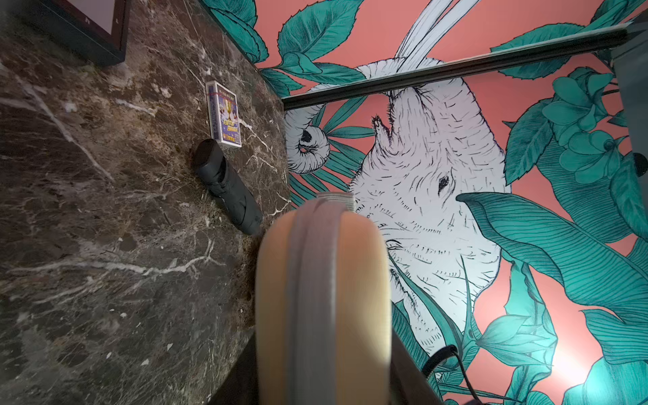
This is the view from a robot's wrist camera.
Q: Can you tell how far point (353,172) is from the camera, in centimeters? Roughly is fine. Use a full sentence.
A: Point (353,172) appears at a camera distance of 77cm.
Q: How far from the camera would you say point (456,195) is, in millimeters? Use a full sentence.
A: From where the picture was taken, point (456,195) is about 700mm away.
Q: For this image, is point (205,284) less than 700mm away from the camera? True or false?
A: true
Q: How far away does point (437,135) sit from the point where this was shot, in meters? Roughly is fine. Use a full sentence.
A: In camera coordinates, point (437,135) has a depth of 0.72m.
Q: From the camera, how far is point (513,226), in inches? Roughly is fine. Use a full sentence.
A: In this image, the depth of point (513,226) is roughly 26in.
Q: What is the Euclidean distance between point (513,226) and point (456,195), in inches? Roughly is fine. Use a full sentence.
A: The actual distance between point (513,226) and point (456,195) is close to 7in.
